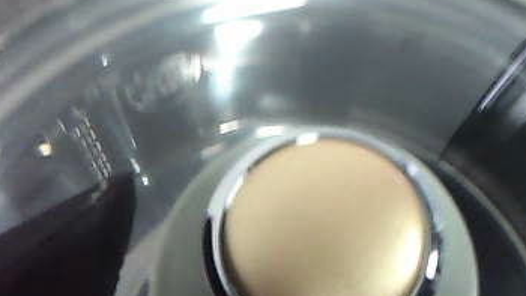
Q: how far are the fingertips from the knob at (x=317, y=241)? Around 1.4 cm
